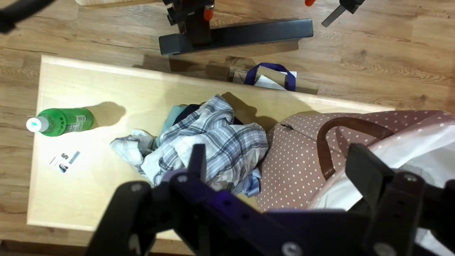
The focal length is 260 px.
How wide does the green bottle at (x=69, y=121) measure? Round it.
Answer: 6 centimetres.
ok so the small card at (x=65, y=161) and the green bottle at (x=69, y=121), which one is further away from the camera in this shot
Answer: The small card.
